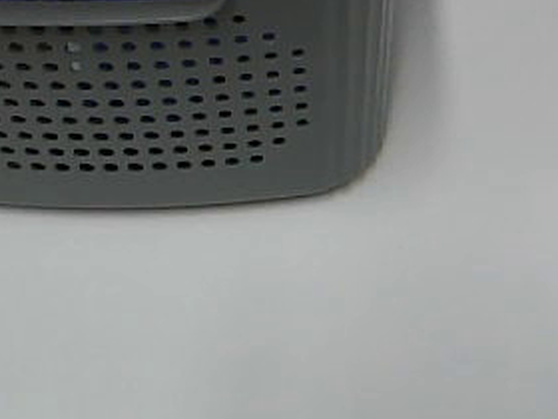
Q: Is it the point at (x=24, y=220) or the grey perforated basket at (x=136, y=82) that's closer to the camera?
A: The grey perforated basket at (x=136, y=82)
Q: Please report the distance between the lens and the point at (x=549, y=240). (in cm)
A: Approx. 42.5cm
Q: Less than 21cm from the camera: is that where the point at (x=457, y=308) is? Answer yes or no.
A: No
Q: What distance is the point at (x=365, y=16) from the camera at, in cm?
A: Approx. 36.6cm
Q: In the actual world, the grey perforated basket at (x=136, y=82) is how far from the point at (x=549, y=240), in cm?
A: Approx. 18.9cm
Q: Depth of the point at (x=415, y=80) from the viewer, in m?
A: Approx. 0.491m
